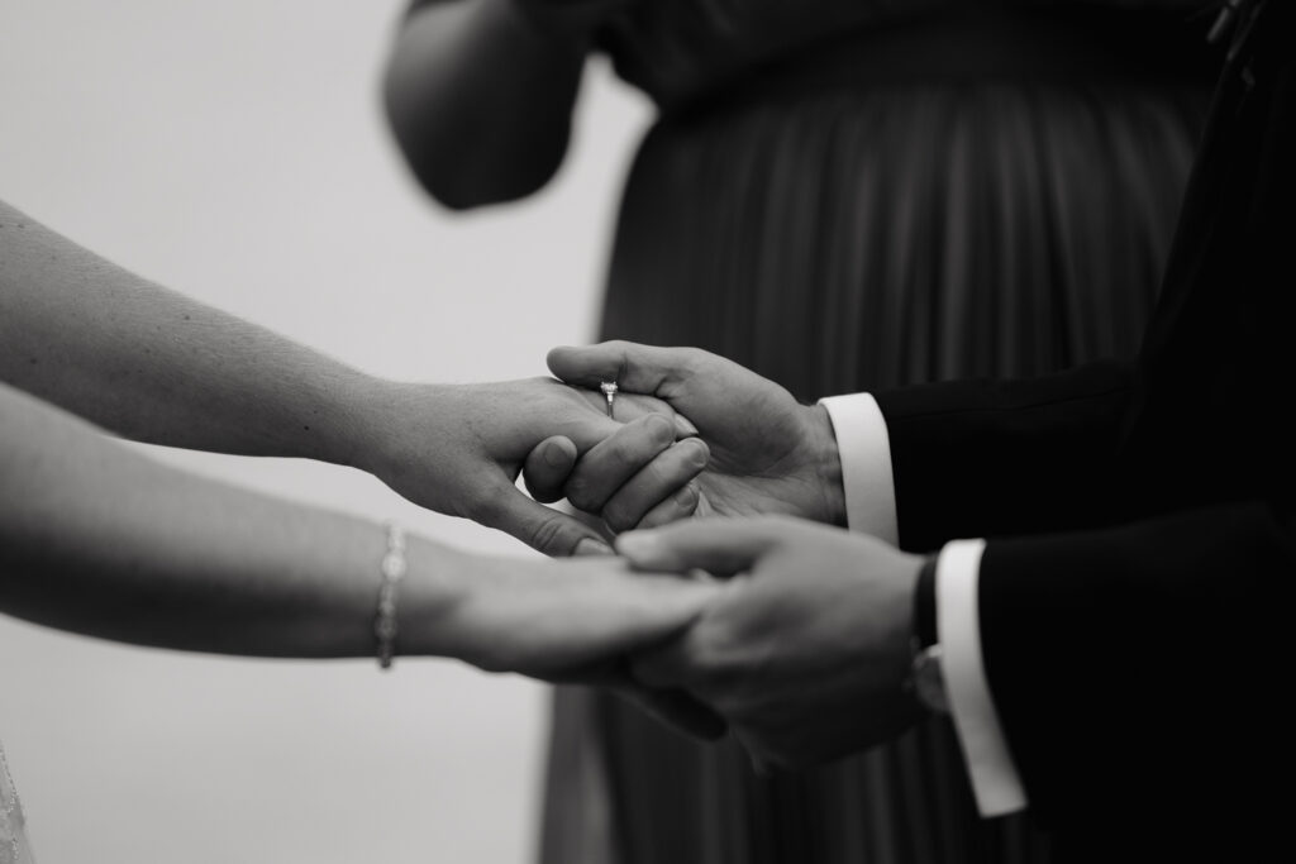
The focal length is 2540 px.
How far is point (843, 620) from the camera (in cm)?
97.9
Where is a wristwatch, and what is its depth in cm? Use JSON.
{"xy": [927, 644], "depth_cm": 96.7}
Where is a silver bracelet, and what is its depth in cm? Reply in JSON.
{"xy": [389, 595], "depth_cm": 99.3}
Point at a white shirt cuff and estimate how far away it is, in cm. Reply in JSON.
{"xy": [972, 681], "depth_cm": 95.4}
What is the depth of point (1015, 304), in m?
1.29
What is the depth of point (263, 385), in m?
1.17
